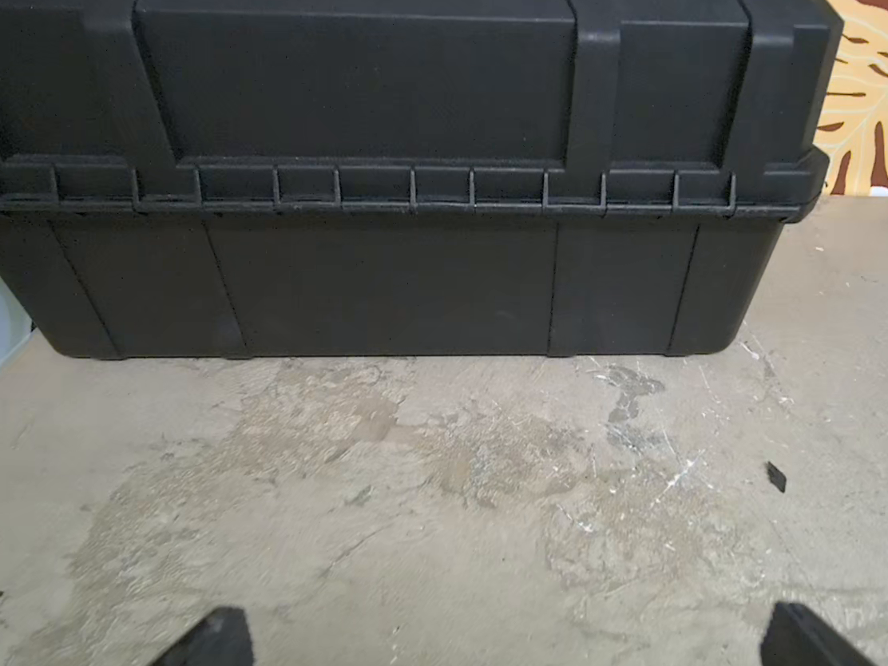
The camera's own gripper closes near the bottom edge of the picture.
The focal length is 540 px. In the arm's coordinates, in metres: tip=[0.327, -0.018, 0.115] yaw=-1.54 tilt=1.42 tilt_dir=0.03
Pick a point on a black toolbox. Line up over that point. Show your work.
Black toolbox: at (336, 152)
Going straight down, the gripper lands: below the image
Error right in the image ≈ -0.077 m
Error up in the image ≈ 0.180 m
Image right, in the arm's axes = (cos(yaw), sin(yaw)) = (cos(-1.54), sin(-1.54)) = (0.031, -1.000)
Image up, in the arm's axes = (-sin(yaw), cos(yaw)) = (1.000, 0.031)
Move = error right * image right + error up * image up = -0.077 * (0.031, -1.000) + 0.180 * (1.000, 0.031) = (0.178, 0.083) m
Goal = tip + move = (0.327, -0.018) + (0.178, 0.083) = (0.505, 0.065) m
Length of the move = sqrt(0.178^2 + 0.083^2) = 0.196 m
Lined up before moving (within 0.02 m)? 0.196 >= 0.02, so no
